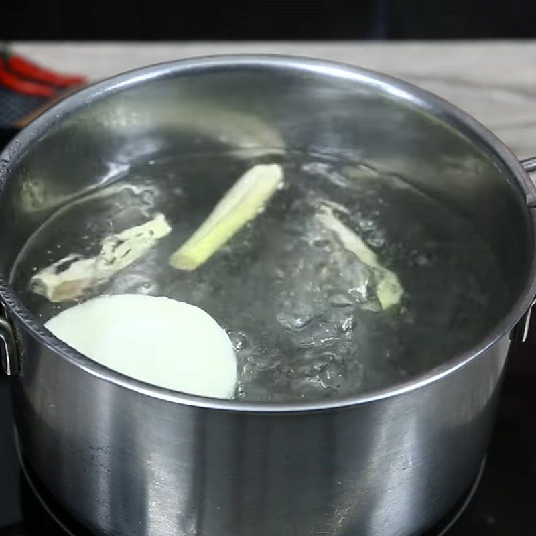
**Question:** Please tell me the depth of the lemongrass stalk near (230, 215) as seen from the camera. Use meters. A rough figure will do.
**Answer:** Roughly 0.60m.

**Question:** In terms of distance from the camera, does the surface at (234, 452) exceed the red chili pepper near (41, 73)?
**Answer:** No.

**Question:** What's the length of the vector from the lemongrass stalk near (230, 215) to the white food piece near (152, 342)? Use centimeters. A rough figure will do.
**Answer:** Roughly 11cm.

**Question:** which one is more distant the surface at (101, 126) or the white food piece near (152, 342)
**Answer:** The surface at (101, 126).

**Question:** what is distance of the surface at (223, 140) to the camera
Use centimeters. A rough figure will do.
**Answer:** Roughly 63cm.

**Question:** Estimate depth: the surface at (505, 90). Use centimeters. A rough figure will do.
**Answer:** Roughly 77cm.

